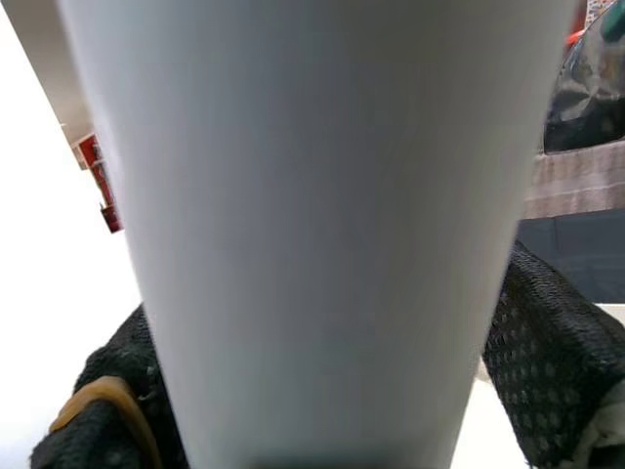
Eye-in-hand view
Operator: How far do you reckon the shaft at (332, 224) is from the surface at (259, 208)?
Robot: 0.8 centimeters
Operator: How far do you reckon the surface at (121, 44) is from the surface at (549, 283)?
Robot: 6.9 centimeters
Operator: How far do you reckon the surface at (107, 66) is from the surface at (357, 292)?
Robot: 3.8 centimeters
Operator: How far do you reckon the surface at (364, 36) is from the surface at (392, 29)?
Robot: 0.3 centimeters
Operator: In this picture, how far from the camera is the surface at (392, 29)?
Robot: 3.6 centimeters
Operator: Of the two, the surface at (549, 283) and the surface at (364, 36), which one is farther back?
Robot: The surface at (549, 283)
